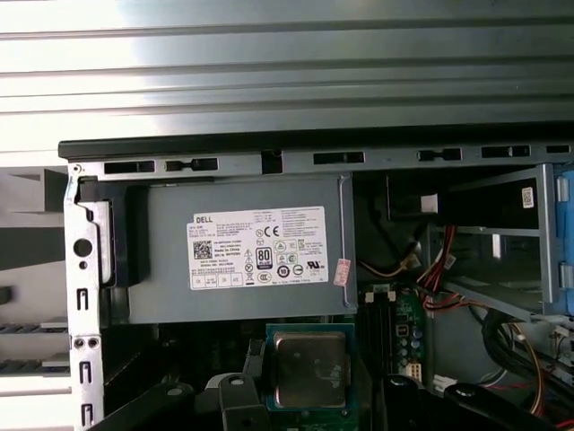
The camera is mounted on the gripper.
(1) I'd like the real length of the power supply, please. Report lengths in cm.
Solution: approximately 11.3 cm
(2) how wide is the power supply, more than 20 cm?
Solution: no
